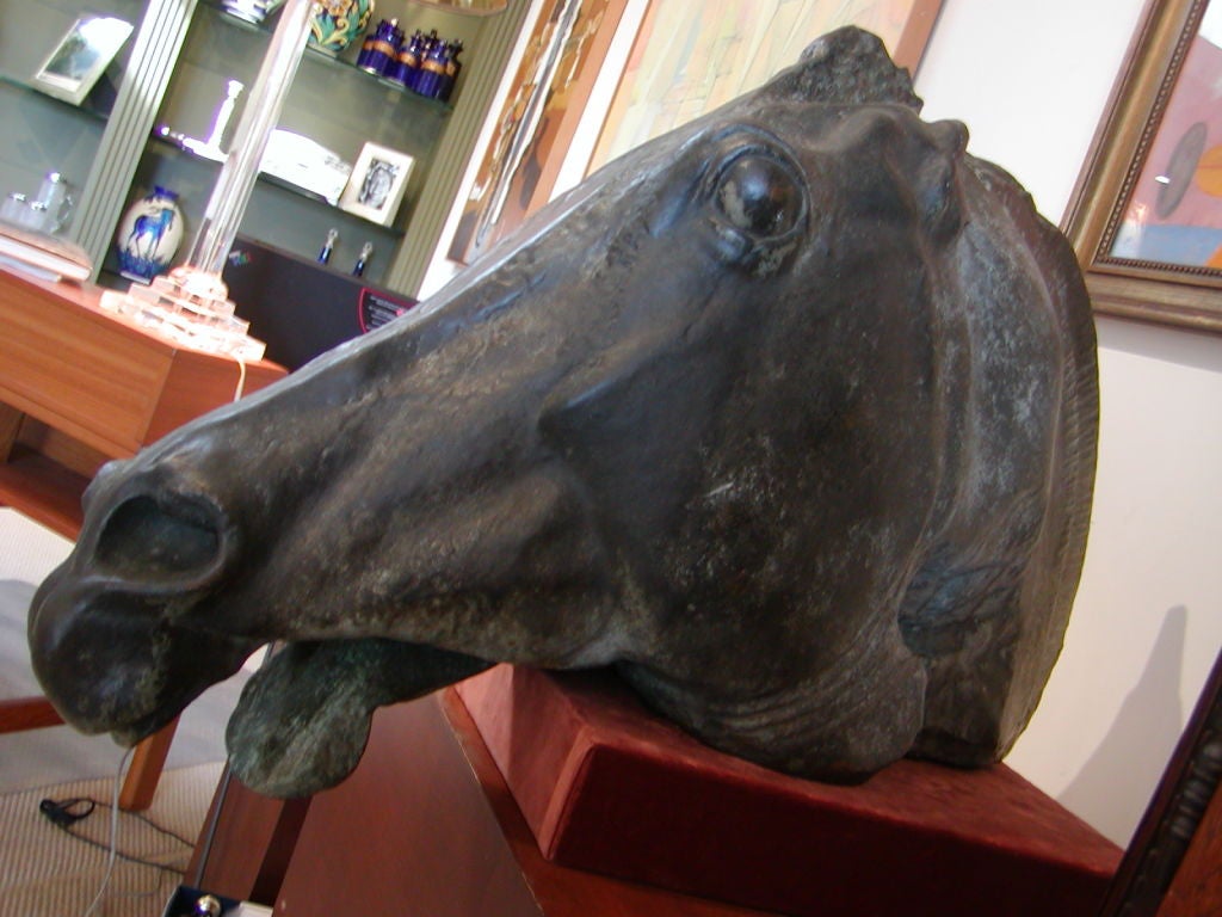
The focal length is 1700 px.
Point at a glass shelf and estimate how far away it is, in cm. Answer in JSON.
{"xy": [270, 182], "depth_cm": 375.6}
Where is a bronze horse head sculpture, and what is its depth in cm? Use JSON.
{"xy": [646, 469], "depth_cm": 136.6}
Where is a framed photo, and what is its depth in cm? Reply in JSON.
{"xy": [82, 57], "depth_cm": 350.1}
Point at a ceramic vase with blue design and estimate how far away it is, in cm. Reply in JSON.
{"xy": [149, 235], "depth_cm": 353.0}
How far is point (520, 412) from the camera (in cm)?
135.6
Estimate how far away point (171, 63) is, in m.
3.531
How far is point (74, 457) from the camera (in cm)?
253.7
